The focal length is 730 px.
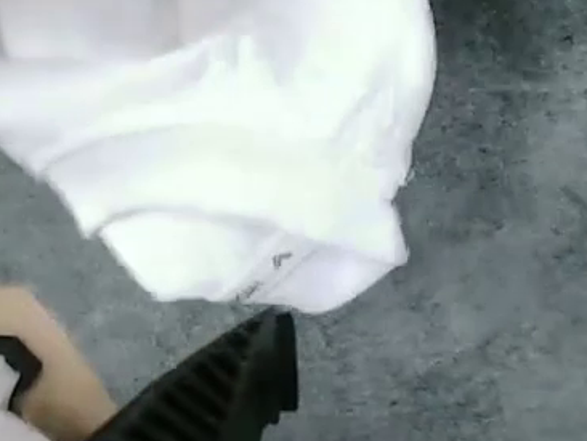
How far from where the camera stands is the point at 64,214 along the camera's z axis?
0.704ft

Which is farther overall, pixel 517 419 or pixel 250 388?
pixel 517 419

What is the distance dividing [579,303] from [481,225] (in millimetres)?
39

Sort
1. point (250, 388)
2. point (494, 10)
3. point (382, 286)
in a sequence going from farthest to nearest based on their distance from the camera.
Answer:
point (382, 286), point (494, 10), point (250, 388)

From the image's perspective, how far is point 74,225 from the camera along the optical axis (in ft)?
0.708

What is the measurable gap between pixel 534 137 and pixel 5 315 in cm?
17.0

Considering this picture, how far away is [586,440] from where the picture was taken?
0.228 meters

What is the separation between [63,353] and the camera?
0.241m

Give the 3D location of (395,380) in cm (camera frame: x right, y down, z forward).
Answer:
(3.2, 5.0, 22.6)

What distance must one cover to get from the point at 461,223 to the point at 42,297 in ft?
0.426

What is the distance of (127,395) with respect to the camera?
24.4cm

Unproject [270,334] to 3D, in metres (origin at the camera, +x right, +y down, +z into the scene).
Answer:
(-0.004, 0.019, 0.124)

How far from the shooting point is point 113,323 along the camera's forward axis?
0.230 m

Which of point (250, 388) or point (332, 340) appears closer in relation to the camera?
point (250, 388)

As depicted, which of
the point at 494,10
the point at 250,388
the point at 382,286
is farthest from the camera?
the point at 382,286

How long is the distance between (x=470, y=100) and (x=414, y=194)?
0.098 feet

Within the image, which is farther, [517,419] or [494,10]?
[517,419]

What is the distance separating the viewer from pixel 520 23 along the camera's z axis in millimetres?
170

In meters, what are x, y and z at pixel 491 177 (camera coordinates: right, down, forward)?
(0.052, -0.011, 0.189)

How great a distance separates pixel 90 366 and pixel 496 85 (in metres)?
0.154

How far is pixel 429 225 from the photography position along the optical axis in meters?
0.199

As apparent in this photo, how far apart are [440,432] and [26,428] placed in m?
0.135

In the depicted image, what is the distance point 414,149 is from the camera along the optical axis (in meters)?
0.189
